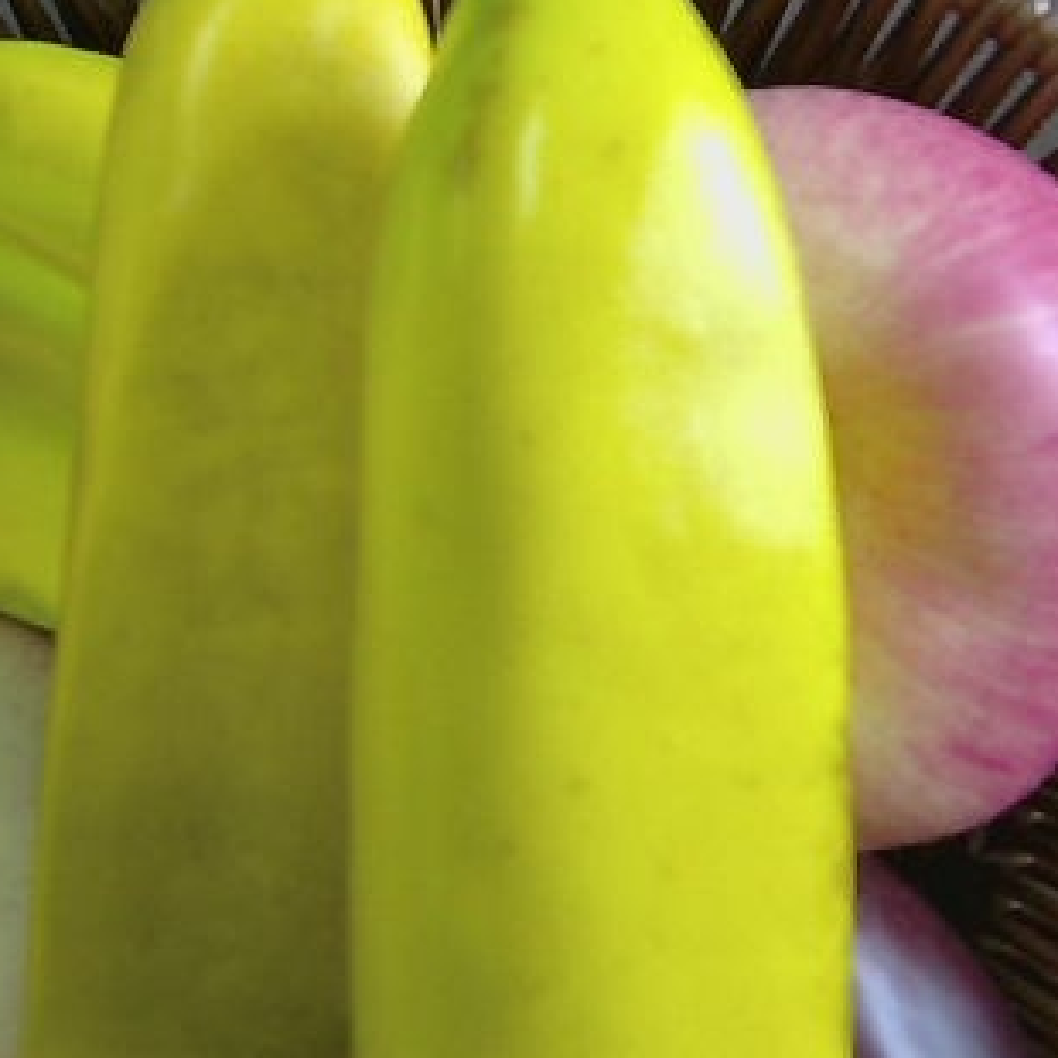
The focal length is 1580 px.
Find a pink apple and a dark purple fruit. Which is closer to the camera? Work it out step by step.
Pink apple: at (991, 462), depth ≈ 14.5 cm
Dark purple fruit: at (943, 1052), depth ≈ 17.2 cm
Comparison: 14.5 < 17.2
Closer: pink apple
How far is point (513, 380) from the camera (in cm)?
11.9
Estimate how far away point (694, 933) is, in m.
0.116
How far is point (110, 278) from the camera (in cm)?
14.9
